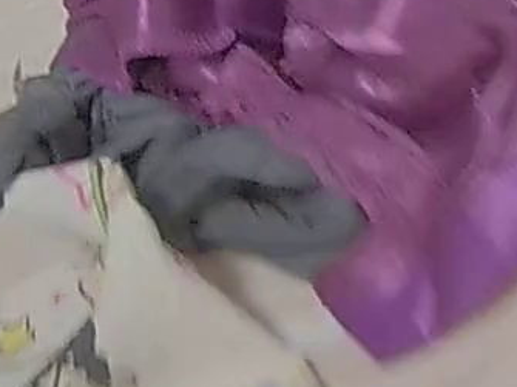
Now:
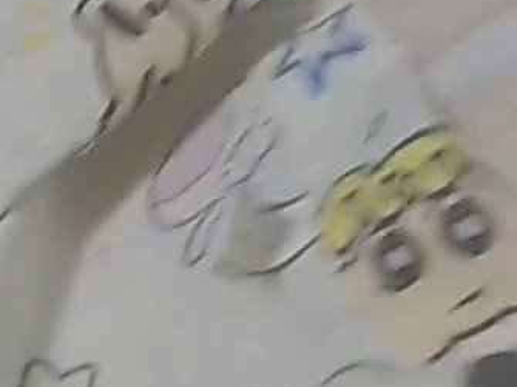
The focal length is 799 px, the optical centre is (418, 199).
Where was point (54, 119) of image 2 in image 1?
out of view
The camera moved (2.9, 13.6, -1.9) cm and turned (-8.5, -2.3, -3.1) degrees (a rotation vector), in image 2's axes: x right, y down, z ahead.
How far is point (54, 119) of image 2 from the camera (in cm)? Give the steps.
Same point in image 1: out of view, so can't triangulate
Depth by eye ≈ 16.7 cm
